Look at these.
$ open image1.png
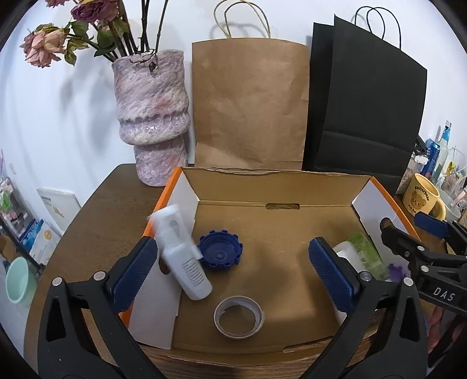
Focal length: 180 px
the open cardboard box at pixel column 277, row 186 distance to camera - 26.5 centimeters.
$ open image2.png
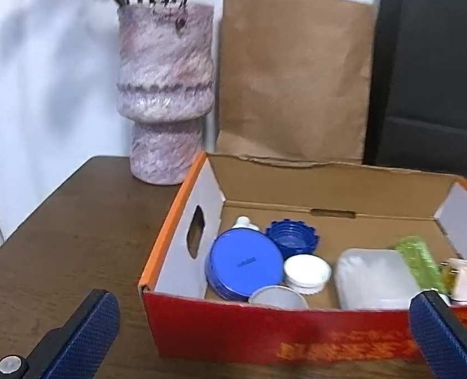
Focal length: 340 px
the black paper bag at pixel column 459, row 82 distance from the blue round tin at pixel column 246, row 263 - 34.1 centimeters.
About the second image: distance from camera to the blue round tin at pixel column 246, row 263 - 27.9 centimeters.
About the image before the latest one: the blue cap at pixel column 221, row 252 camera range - 19.5 centimeters.
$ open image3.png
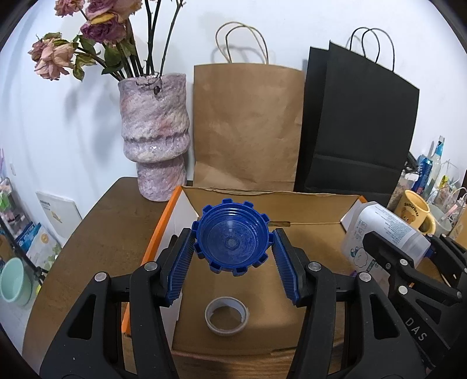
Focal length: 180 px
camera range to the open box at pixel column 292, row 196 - 27.6 centimeters.
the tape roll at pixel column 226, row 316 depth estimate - 16.5 centimeters.
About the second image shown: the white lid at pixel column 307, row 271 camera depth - 29.2 centimeters.
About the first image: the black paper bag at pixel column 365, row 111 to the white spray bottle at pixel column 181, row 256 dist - 32.8 centimeters.
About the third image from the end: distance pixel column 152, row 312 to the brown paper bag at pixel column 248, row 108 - 29.9 centimeters.
